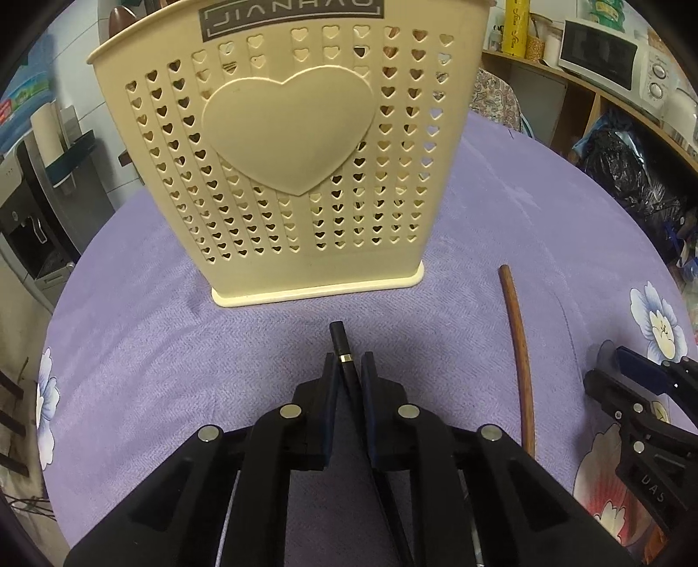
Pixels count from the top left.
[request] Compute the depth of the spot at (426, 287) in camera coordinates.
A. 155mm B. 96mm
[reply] A
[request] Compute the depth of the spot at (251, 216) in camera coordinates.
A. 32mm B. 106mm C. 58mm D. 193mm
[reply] B
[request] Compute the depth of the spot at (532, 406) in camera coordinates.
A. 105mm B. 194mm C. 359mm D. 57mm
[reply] A
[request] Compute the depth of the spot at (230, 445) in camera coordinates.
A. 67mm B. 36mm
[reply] A
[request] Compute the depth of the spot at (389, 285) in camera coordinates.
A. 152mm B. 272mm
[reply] A
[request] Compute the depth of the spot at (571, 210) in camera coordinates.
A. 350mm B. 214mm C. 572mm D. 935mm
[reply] B
